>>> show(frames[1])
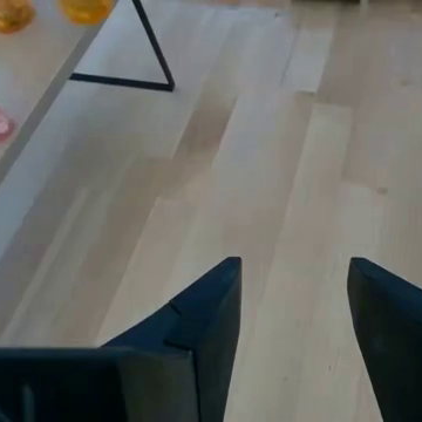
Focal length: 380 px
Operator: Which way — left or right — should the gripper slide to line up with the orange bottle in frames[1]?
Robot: left
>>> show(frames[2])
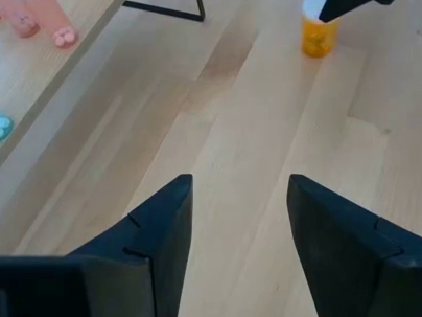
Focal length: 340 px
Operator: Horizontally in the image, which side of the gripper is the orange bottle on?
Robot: right
